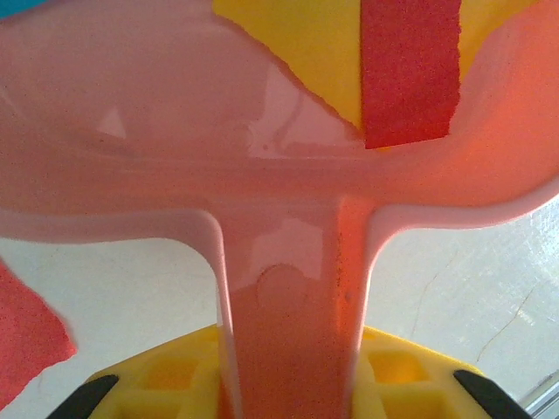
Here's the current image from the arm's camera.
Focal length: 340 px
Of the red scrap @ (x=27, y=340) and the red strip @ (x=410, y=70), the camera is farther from the red scrap.
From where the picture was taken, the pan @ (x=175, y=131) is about 8 cm away.
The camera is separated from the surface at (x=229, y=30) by 8 cm.
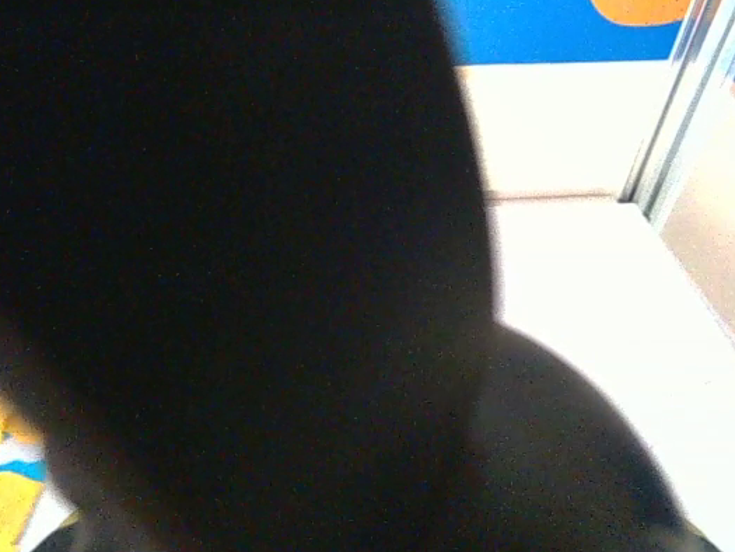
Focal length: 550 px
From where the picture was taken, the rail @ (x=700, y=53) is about 46 cm away.
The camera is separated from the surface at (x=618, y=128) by 53 cm.
